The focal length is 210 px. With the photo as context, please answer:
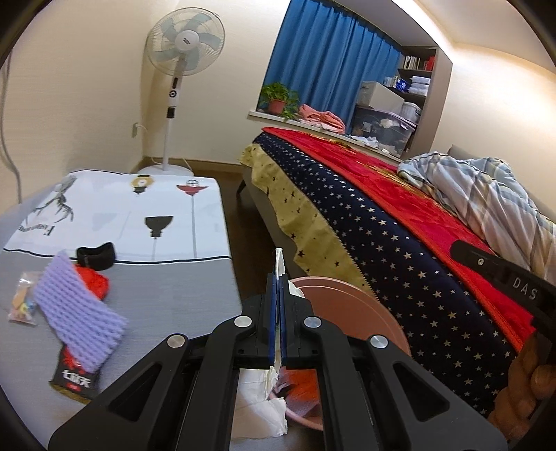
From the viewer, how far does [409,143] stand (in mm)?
2040

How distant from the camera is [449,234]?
31.5cm

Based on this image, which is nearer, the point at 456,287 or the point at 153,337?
the point at 153,337

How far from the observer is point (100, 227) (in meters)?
0.286

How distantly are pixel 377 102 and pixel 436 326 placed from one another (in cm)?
243.0

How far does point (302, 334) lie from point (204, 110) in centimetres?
153.0

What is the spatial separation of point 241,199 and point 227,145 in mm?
485

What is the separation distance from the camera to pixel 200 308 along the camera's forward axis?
0.232m

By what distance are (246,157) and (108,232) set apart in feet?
3.019

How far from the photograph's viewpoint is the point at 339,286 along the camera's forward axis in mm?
345

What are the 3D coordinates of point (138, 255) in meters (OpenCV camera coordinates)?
(-0.209, 0.043, 0.270)

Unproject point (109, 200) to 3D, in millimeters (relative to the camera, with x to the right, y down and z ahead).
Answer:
(-364, -58, 355)

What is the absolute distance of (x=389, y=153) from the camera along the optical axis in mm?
1992

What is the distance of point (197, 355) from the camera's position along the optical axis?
0.058m

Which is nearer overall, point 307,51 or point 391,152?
point 307,51

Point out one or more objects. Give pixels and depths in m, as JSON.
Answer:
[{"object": "pink bin", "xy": [348, 301], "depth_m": 0.346}]

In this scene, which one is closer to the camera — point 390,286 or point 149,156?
point 390,286

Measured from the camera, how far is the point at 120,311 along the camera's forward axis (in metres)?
0.187
